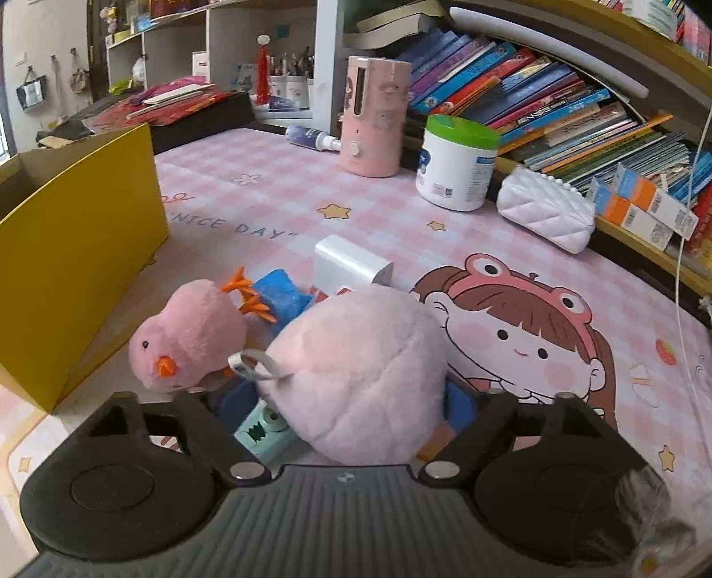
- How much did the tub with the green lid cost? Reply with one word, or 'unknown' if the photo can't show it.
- Unknown
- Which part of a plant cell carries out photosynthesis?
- The chloroplast
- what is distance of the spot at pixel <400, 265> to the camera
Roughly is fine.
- 287 millimeters
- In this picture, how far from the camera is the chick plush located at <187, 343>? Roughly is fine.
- 159 millimeters
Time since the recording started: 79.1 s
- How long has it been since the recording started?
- 79.1 seconds
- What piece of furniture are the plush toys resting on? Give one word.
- Table
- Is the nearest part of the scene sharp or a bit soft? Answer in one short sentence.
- The picture looks a bit soft and grainy up close.
